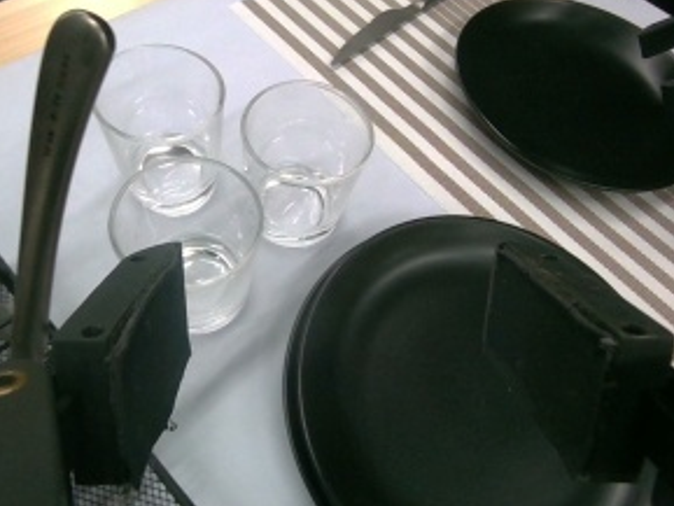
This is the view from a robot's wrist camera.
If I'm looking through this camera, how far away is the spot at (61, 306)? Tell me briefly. It's 28.8 centimetres away.
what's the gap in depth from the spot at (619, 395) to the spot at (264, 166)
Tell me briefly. Roughly 18.8 centimetres.
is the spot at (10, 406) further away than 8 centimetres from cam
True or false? False
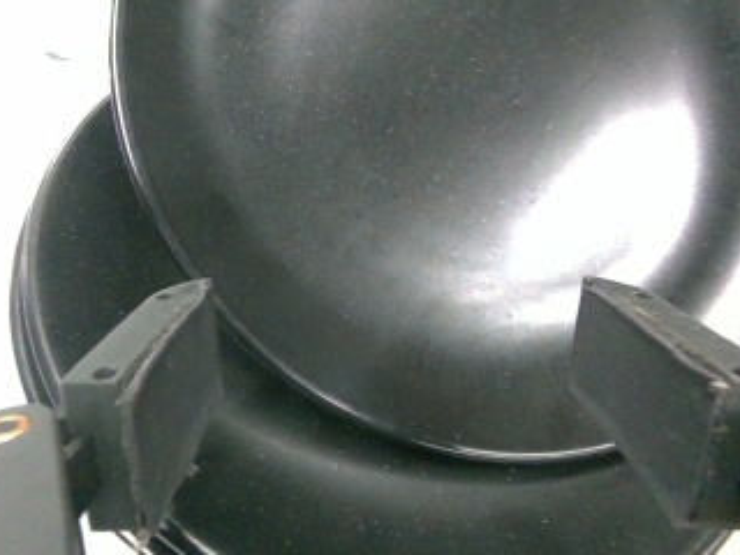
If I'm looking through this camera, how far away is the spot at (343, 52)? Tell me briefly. It's 14.4 centimetres away.
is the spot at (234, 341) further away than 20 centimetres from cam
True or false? False
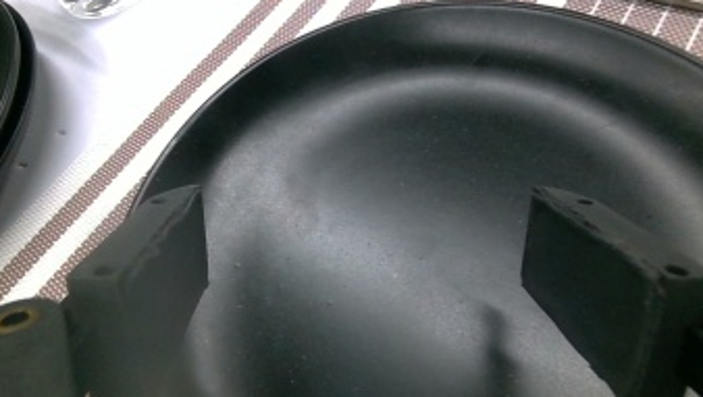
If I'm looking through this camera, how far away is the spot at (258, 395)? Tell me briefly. It's 13.5 centimetres away.
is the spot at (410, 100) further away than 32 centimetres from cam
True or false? False
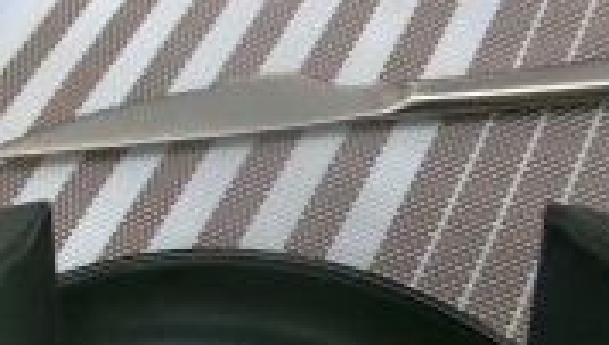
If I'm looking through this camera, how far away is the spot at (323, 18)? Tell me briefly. It's 23.6 centimetres away.
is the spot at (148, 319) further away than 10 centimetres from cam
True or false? True
